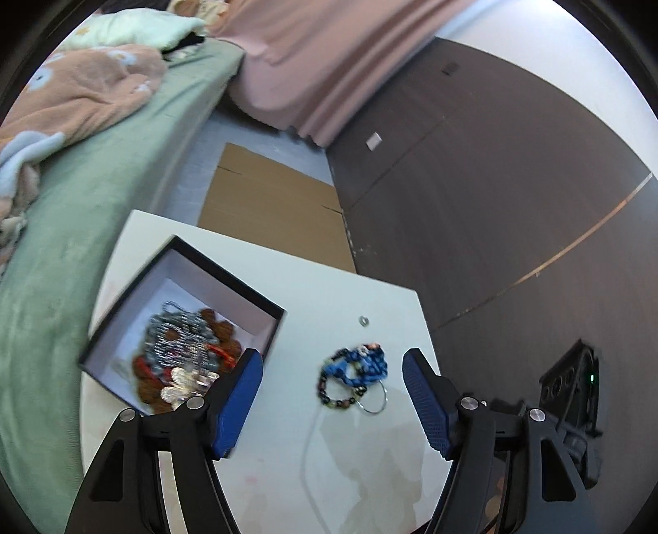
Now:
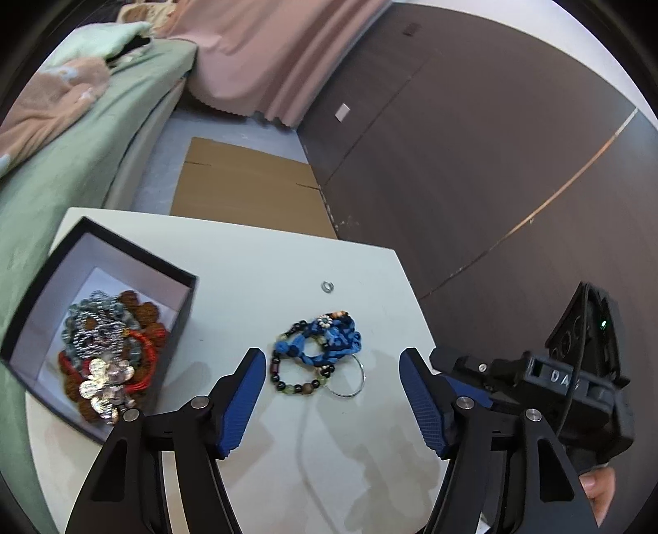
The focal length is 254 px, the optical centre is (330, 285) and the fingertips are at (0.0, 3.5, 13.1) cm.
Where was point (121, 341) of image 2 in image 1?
[203, 354]
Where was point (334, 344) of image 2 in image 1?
[369, 370]
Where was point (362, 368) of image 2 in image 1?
[385, 392]
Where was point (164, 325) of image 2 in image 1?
[240, 343]
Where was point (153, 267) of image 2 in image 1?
[239, 293]
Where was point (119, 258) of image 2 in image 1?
[201, 277]
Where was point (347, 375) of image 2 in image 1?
[374, 396]
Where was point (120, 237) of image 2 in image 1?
[213, 263]
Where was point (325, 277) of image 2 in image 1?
[362, 312]
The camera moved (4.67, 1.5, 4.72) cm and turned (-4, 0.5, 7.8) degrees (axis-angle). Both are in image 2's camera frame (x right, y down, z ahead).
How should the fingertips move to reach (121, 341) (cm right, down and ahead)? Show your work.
In image 1: (203, 354)
Lens distortion: too large to triangulate
Estimated depth ≈ 11.7 cm
Right of the camera ≈ -13.2 cm
Down from the camera ≈ 3.6 cm
From the fingertips = (right, down, depth) - fingertips = (-13.2, 3.6, 11.7) - (0.0, 3.5, 13.1) = (-13.2, 0.1, -1.4) cm
If I closed now, would that point be between the fingertips? no
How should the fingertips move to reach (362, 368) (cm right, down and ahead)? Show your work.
In image 1: (385, 392)
Lens distortion: too large to triangulate
Estimated depth ≈ 23.9 cm
Right of the camera ≈ 3.1 cm
Down from the camera ≈ 8.2 cm
From the fingertips = (right, down, depth) - fingertips = (3.1, 8.2, 23.9) - (0.0, 3.5, 13.1) = (3.1, 4.7, 10.8) cm
If I closed now, would that point be between the fingertips? no
